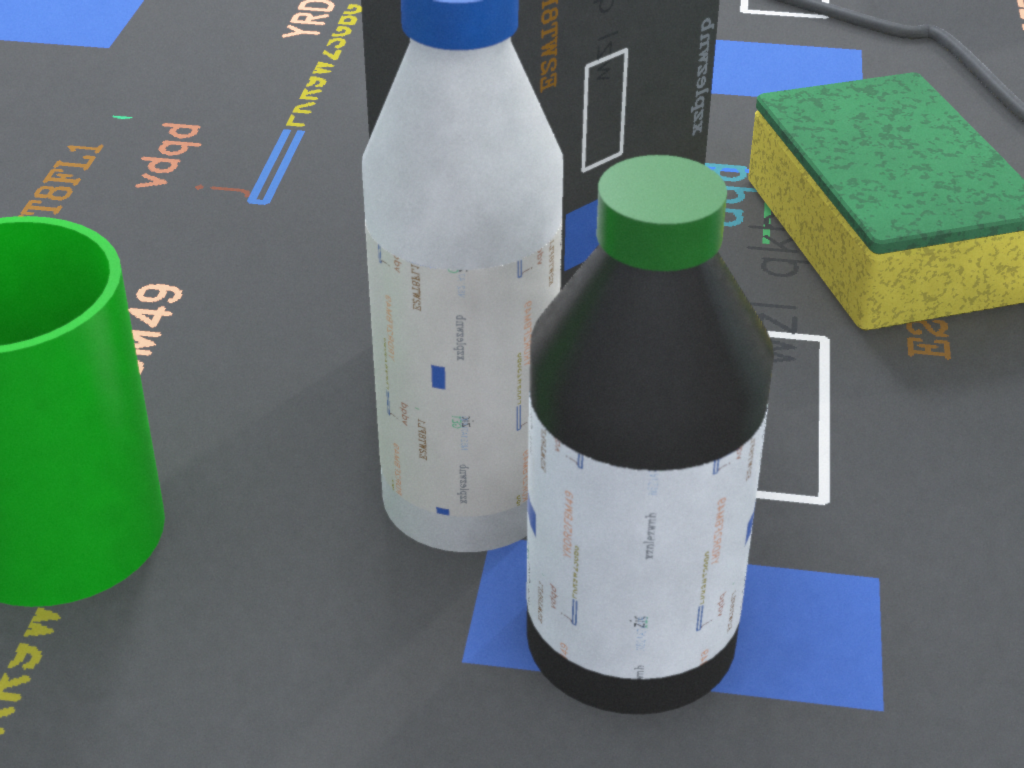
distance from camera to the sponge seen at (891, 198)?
Estimated at 23.1 inches.
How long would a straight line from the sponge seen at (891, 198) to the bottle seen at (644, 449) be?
I'd say 9.3 inches.
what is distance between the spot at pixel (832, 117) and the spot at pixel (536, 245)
It's about 9.1 inches.
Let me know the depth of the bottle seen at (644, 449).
About 15.5 inches from the camera.
